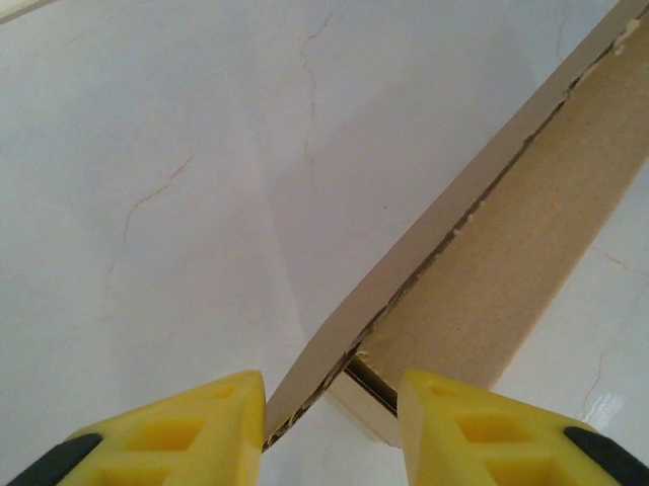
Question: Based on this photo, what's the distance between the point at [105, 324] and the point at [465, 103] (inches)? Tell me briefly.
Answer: About 14.4 in.

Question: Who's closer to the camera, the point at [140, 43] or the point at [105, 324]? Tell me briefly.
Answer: Should be the point at [105, 324].

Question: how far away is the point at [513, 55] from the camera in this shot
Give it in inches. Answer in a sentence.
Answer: The camera is 16.1 in from the point at [513, 55].

